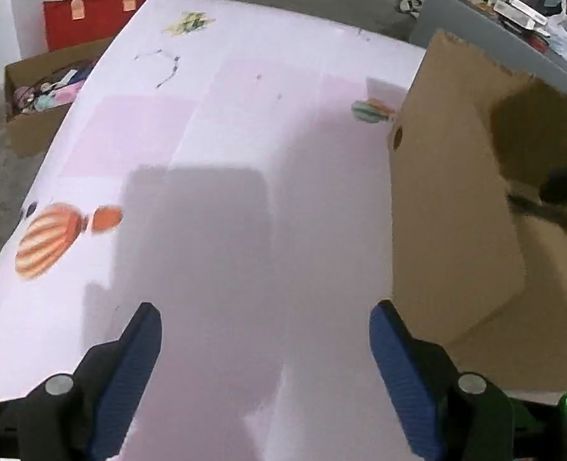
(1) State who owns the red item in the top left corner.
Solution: The photo can't show who owns the red item.
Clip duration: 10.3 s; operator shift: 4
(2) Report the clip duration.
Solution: 10.3 s
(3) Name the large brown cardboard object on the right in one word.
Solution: box
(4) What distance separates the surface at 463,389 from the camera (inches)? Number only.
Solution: 2.9
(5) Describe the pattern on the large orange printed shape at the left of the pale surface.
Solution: orange and pale stripes
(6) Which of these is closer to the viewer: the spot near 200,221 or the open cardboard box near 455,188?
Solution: open cardboard box
